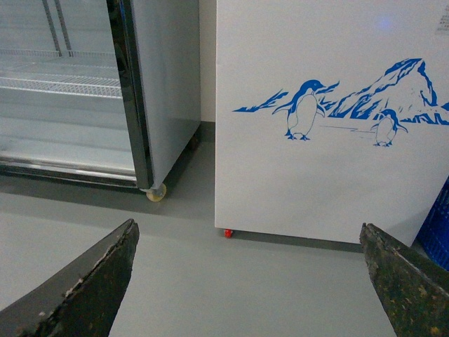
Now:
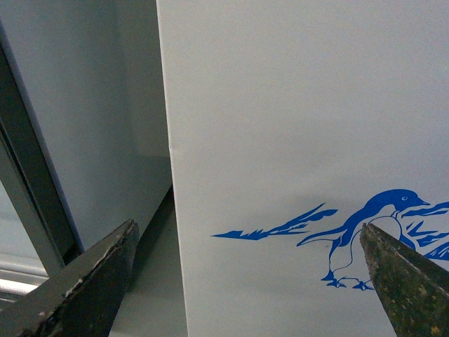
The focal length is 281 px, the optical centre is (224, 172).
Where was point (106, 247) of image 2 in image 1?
on the gripper
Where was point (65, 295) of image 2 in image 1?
on the gripper
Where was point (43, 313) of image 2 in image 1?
on the gripper
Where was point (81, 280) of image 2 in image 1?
on the gripper
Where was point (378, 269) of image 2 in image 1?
on the gripper
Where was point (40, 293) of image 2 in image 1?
on the gripper
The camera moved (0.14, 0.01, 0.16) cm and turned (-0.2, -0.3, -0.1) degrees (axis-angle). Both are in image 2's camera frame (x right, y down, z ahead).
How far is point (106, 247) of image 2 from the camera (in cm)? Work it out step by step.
Same point in image 1: it moves with the camera, so can't triangulate
Estimated depth ≈ 8.0 cm
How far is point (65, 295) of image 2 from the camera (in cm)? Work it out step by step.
Same point in image 1: it moves with the camera, so can't triangulate
Estimated depth ≈ 6.4 cm
